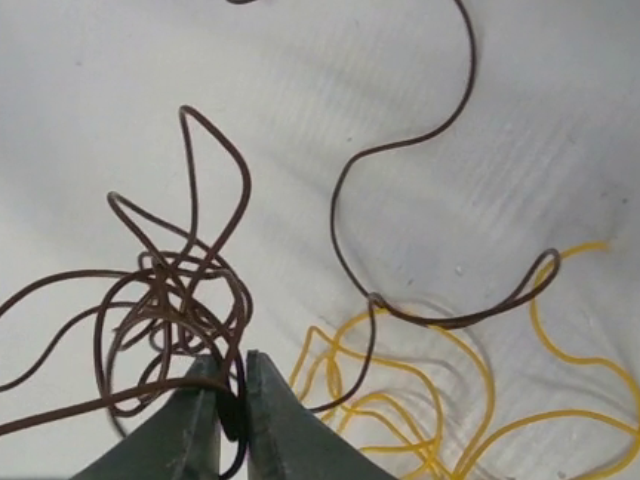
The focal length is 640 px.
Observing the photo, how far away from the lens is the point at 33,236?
0.33m

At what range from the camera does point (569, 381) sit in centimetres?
21.8

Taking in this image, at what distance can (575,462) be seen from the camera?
0.22 meters

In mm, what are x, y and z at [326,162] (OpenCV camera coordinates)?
(1, -30, 246)

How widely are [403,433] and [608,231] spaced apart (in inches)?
4.01

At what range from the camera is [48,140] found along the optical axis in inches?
12.25

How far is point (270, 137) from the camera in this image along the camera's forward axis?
25.5 cm

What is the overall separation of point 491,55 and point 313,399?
145 millimetres

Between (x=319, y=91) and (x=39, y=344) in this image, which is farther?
(x=39, y=344)

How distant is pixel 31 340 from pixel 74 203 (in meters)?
0.09

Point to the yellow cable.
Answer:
(440, 405)

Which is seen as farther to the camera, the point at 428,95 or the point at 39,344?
the point at 39,344

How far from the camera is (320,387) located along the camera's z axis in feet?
0.85

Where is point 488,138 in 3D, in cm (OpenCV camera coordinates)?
(5.4, -3.3, 22.1)

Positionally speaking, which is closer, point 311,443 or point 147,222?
point 311,443

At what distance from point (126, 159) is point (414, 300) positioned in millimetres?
148

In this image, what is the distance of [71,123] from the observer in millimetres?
302

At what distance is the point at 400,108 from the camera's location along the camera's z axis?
23.2 cm
